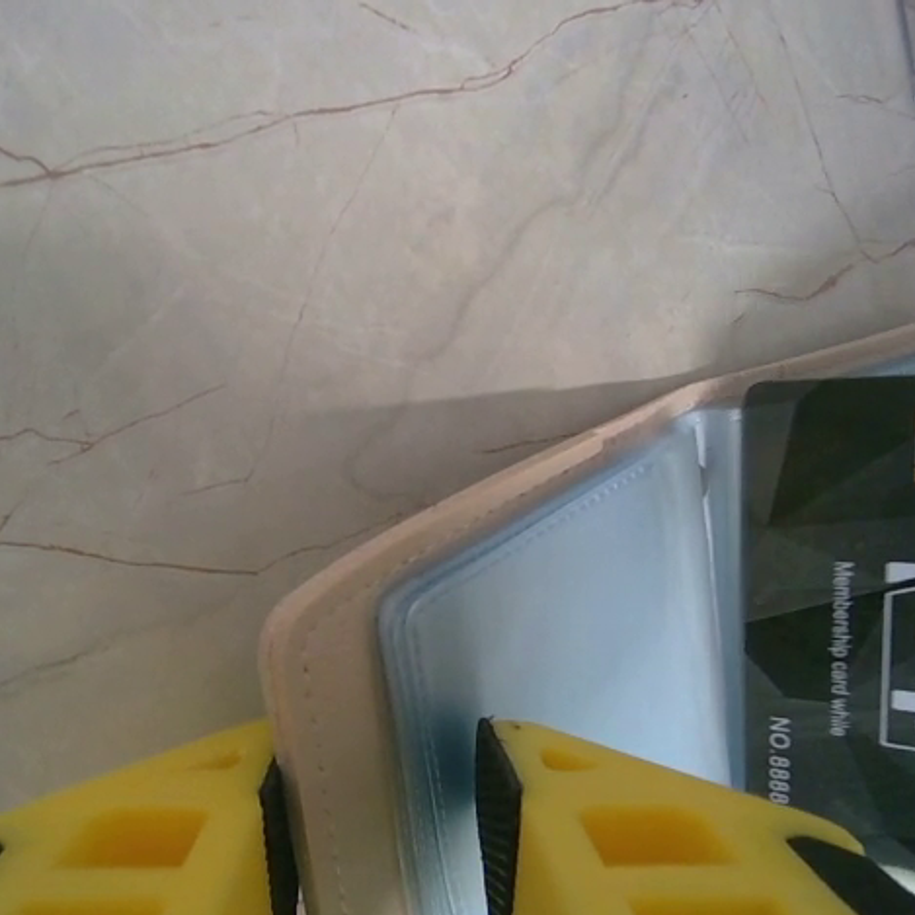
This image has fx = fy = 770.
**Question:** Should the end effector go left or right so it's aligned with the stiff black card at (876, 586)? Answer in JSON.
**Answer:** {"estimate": "right"}

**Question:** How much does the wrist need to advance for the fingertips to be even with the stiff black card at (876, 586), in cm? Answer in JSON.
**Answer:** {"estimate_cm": 2.3}

